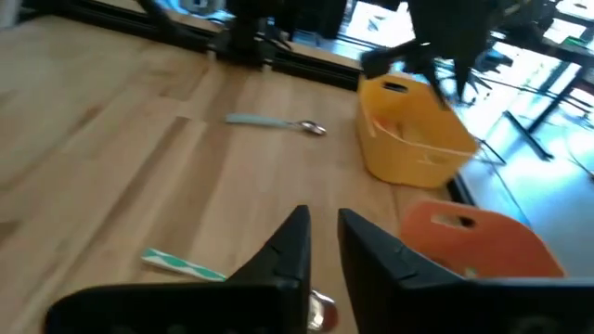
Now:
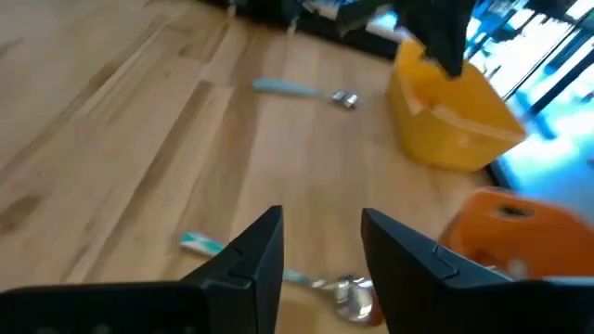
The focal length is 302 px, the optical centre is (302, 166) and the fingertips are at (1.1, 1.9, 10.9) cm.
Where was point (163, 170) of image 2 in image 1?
[135, 195]
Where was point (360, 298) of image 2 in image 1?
[315, 308]
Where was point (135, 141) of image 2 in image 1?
[112, 171]
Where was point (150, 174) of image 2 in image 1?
[123, 199]
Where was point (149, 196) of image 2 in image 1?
[120, 218]
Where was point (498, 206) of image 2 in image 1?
[441, 214]
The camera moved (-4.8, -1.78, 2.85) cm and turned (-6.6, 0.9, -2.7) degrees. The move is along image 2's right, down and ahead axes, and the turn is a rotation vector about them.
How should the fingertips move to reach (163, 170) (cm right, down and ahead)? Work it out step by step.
In image 1: (135, 195)
Lens distortion: small
Without the rotation = (135, 195) rotated by (6.6, -0.9, 2.7) degrees = (129, 152)
Disparity in x = 129 - 163 = -34 px
Pixels from centre = 129 - 302 = -173 px
Depth = (focal length · move right - pixels from centre · move ahead) / disparity = (302 · (-4.8) - (-173) · 2.85) / (-34) = (-1449.6 - (-493.05)) / (-34) = -956.55 / (-34) = 28.1 cm
Right of the camera = (x - centre x) · depth / focal length = (163 - 302) · 28.1 / 302 = -12.9 cm
Down from the camera = (y - centre y) · depth / focal length = (170 - 166) · 28.1 / 302 = 0.4 cm
Offset = (right, down, depth) - fingertips = (-12.9, 0.4, 28.1) - (1.1, 1.9, 10.9) = (-14.0, -1.5, 17.2) cm
If I closed now, would that point be between the fingertips? no
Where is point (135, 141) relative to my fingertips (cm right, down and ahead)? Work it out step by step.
In image 1: (112, 171)
Lens distortion: small
Without the rotation = (112, 171) rotated by (6.6, -0.9, 2.7) degrees = (105, 127)
Disparity in x = 105 - 135 = -30 px
Pixels from centre = 105 - 302 = -197 px
Depth = (focal length · move right - pixels from centre · move ahead) / disparity = (302 · (-4.8) - (-197) · 2.85) / (-30) = (-1449.6 - (-561.45)) / (-30) = -888.15 / (-30) = 29.6 cm
Right of the camera = (x - centre x) · depth / focal length = (135 - 302) · 29.6 / 302 = -16.4 cm
Down from the camera = (y - centre y) · depth / focal length = (141 - 166) · 29.6 / 302 = -2.5 cm
Offset = (right, down, depth) - fingertips = (-16.4, -2.5, 29.6) - (1.1, 1.9, 10.9) = (-17.5, -4.4, 18.7) cm
If I closed now, would that point be between the fingertips? no
